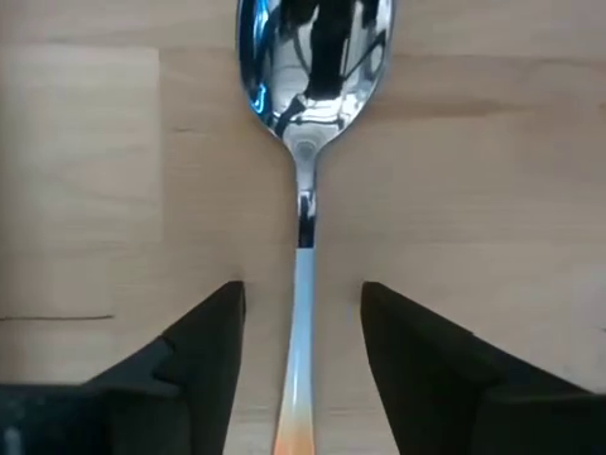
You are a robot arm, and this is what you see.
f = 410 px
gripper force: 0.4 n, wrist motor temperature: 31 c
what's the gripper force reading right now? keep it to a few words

it's 0.4 n

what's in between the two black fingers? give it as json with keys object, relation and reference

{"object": "spoon handle", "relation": "between", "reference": "black gripper fingers"}

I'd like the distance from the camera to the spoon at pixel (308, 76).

Roughly 9 cm from the viewpoint.

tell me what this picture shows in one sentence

a shiny metal spoon with a pale blue handle that fades to orange lies on a wooden surface, with two black gripper fingers on either side of the handle.

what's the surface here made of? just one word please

wood

